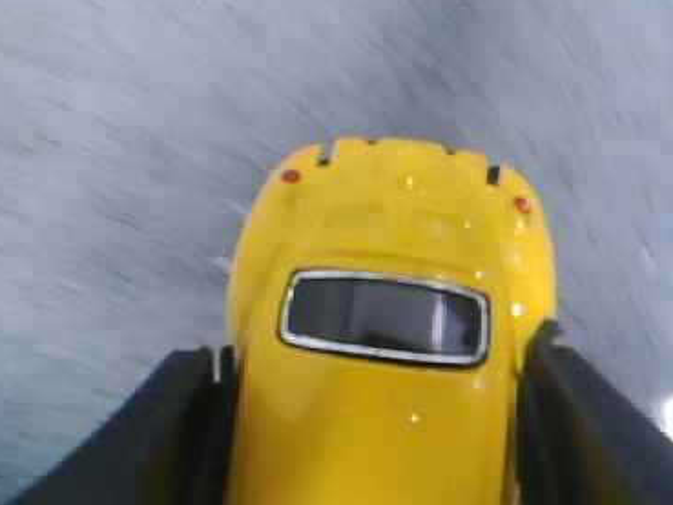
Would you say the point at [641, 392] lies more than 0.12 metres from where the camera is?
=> yep
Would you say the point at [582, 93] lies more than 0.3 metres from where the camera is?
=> nope
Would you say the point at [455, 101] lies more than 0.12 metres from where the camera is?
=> yep
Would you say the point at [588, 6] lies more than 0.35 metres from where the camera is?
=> nope
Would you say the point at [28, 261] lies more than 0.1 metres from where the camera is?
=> yep
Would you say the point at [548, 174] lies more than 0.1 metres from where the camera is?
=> yep
